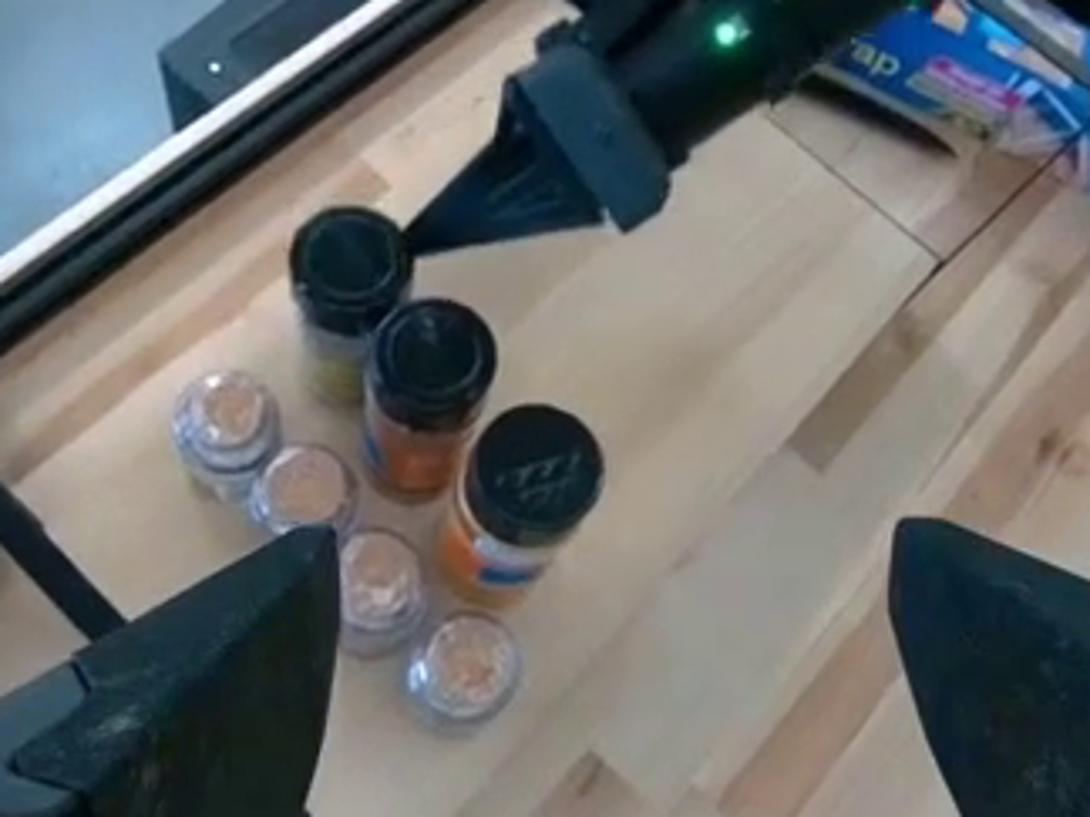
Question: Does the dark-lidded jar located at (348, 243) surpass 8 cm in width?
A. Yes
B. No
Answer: B

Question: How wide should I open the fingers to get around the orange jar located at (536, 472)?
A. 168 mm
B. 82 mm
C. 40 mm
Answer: C

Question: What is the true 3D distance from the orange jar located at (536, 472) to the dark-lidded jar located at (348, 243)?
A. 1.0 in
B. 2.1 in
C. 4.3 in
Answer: C

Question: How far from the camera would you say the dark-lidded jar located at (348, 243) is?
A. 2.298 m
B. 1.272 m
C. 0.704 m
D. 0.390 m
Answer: D

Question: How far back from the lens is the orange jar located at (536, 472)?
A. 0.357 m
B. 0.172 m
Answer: A

